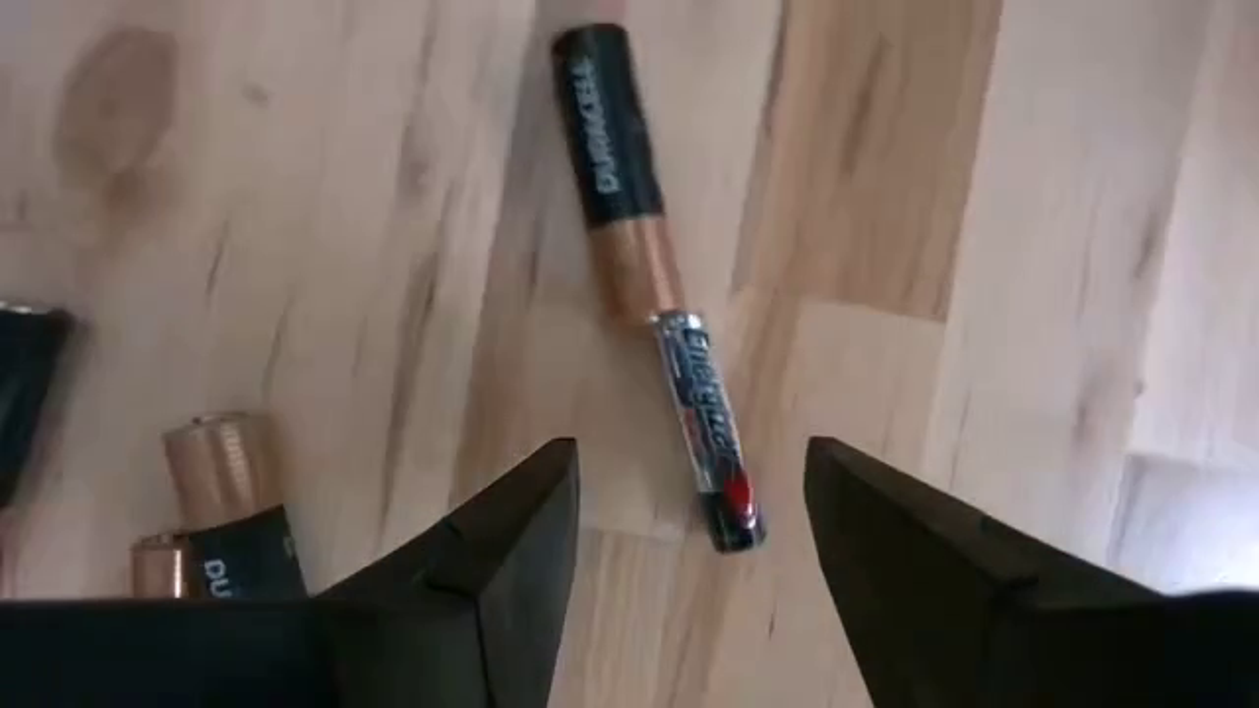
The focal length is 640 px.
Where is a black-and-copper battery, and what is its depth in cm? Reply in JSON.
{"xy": [593, 58], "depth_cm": 10.7}
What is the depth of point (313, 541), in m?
0.11
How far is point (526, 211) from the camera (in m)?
0.12
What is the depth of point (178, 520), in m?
0.11
